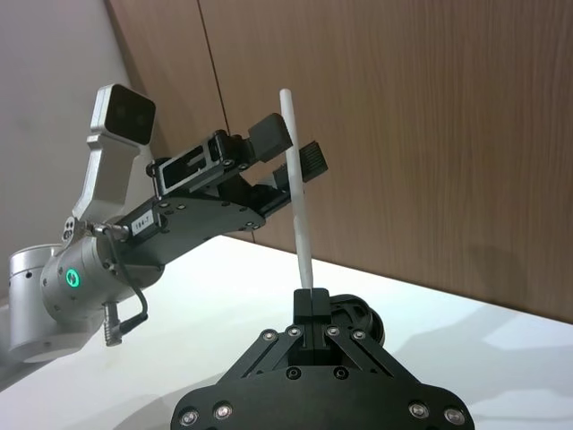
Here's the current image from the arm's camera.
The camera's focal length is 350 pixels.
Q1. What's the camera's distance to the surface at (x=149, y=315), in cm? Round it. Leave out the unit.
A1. 59

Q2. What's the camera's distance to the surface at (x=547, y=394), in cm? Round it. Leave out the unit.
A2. 33

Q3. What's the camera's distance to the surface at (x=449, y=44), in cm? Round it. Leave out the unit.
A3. 38

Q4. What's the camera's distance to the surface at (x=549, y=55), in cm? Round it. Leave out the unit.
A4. 33

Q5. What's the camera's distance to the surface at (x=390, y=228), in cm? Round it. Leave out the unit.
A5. 53

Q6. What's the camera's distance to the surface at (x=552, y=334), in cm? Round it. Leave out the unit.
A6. 40

